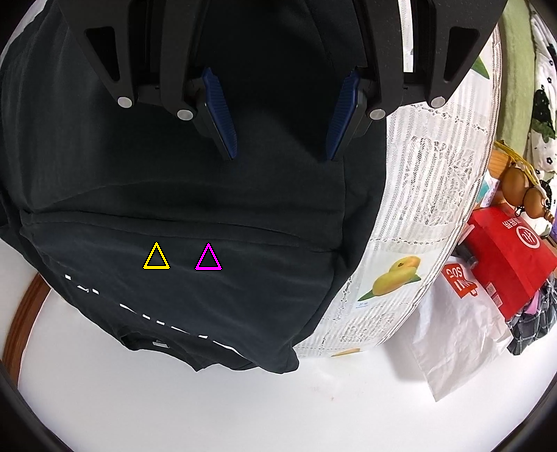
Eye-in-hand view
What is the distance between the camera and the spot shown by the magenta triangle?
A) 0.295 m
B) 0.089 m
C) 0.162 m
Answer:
C)
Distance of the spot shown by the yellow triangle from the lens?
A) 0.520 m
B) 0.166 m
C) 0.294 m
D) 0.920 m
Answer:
B)
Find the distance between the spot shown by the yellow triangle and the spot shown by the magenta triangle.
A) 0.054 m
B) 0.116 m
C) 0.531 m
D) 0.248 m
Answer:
A)
